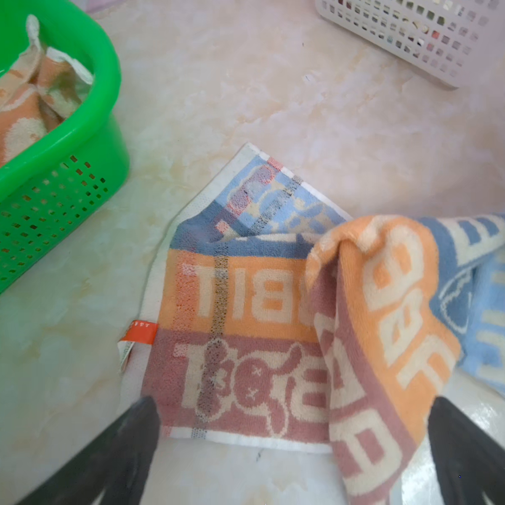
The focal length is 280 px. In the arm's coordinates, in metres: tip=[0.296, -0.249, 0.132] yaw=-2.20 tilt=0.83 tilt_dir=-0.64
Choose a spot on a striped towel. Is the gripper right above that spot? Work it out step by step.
Striped towel: pixel (291, 342)
Where the gripper would land: (286, 388)
Error right in the picture ≈ 0.003 m
Error up in the picture ≈ 0.031 m
Picture right, in the arm's axes = (cos(yaw), sin(yaw)) = (cos(-2.20), sin(-2.20)) = (-0.589, -0.808)
Picture up, in the arm's axes = (-sin(yaw), cos(yaw)) = (0.808, -0.589)
Move = error right × picture right + error up × picture up = 0.003 × (-0.589, -0.808) + 0.031 × (0.808, -0.589) = (0.023, -0.021) m
Target = tip + move = (0.296, -0.249) + (0.023, -0.021) = (0.319, -0.270) m
Length of the move = √(0.023² + (-0.021)²) = 0.031 m
Lined up (within 0.02 m)? 0.031 ≥ 0.02, so no
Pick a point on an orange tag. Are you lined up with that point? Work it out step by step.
Orange tag: pixel (142, 330)
Where the gripper would land: (286, 388)
Error right in the picture ≈ -0.113 m
Error up in the picture ≈ 0.039 m
Picture right, in the arm's axes = (cos(yaw), sin(yaw)) = (cos(-2.20), sin(-2.20)) = (-0.589, -0.808)
Picture up, in the arm's axes = (-sin(yaw), cos(yaw)) = (0.808, -0.589)
Move = error right × picture right + error up × picture up = -0.113 × (-0.589, -0.808) + 0.039 × (0.808, -0.589) = (0.098, 0.068) m
Target = tip + move = (0.296, -0.249) + (0.098, 0.068) = (0.394, -0.181) m
Length of the move = √(0.098² + 0.068²) = 0.119 m
Lined up (within 0.02 m)? 0.119 ≥ 0.02, so no
